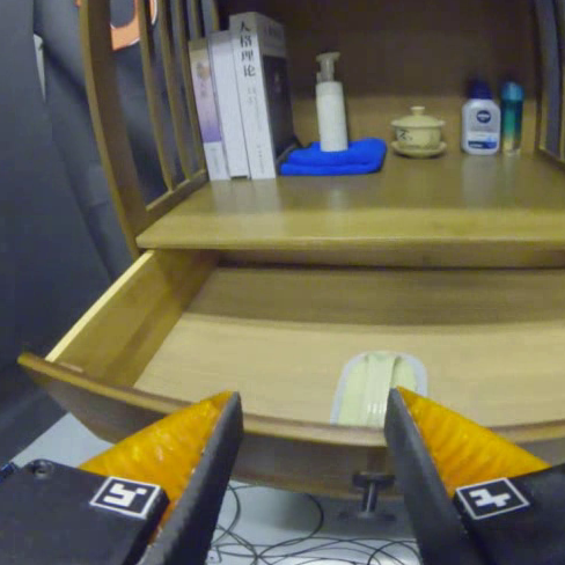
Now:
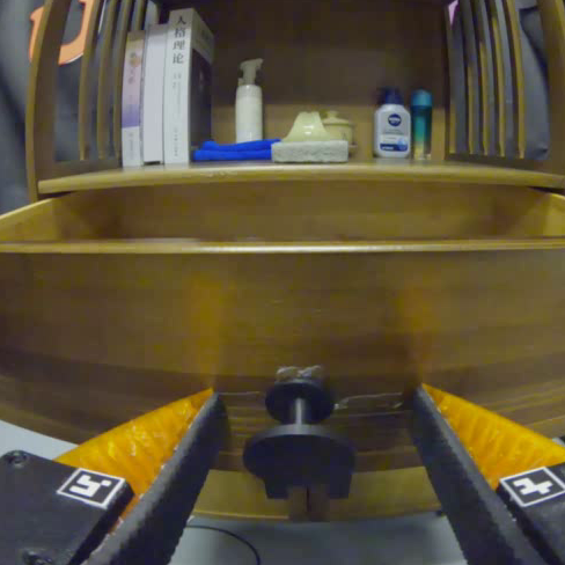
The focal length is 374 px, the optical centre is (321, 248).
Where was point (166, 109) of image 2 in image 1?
[245, 125]
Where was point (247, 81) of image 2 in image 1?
[325, 77]
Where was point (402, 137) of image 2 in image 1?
[491, 134]
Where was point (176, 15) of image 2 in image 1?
[237, 20]
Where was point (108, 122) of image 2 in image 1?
[187, 136]
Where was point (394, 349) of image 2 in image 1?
hidden
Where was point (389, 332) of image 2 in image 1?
hidden
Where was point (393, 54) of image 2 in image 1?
[479, 39]
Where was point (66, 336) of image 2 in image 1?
hidden
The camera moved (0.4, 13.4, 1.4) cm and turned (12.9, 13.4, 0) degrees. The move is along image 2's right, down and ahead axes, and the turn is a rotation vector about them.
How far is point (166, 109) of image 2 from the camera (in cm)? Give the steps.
In image 1: (245, 125)
Lens distortion: too large to triangulate
Depth ~ 44.2 cm
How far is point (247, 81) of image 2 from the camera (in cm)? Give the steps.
In image 1: (325, 77)
Lens distortion: too large to triangulate
Depth ~ 55.6 cm
